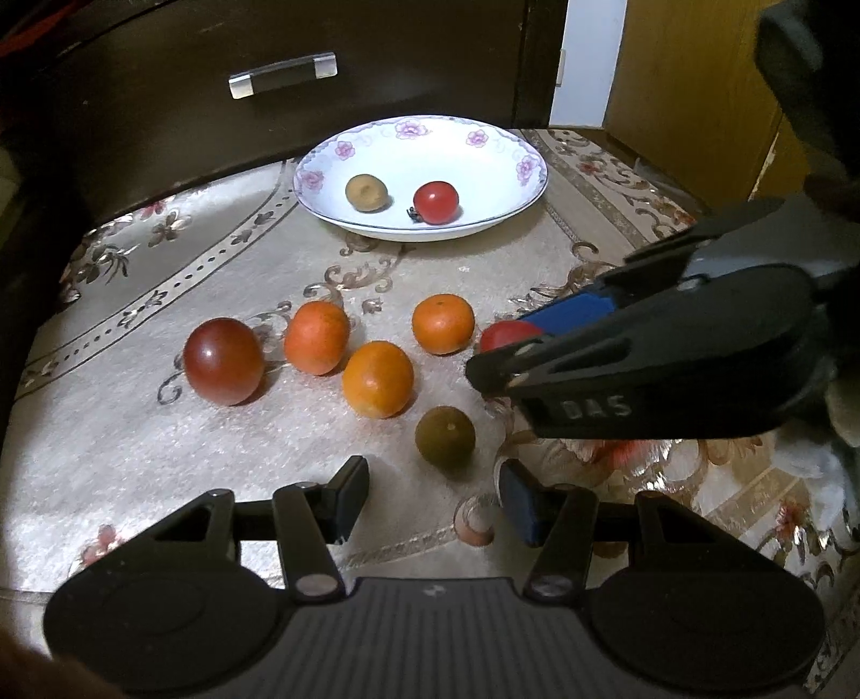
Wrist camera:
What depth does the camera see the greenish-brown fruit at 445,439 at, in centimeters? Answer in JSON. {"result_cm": 15.1}
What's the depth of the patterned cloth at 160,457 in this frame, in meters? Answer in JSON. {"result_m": 0.161}
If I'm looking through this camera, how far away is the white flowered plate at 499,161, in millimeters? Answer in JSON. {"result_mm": 283}
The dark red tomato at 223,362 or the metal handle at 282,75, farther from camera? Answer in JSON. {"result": "metal handle"}
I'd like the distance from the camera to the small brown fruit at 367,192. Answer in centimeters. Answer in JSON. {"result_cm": 24.7}
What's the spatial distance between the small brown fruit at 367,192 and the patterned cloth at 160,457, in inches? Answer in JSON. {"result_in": 8.1}
